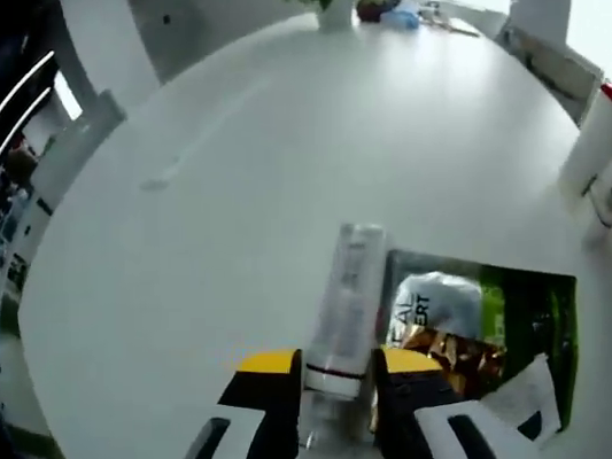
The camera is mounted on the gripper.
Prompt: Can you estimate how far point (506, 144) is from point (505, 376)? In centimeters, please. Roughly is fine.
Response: 23 centimeters.

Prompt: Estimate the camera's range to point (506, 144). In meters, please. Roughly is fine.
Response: 0.18 meters.

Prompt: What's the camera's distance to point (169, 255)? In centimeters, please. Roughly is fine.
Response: 19 centimeters.

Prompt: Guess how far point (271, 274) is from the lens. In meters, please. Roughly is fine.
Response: 0.16 meters.

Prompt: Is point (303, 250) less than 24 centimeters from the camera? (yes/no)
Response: Yes.

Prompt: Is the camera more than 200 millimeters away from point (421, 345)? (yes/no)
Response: No.

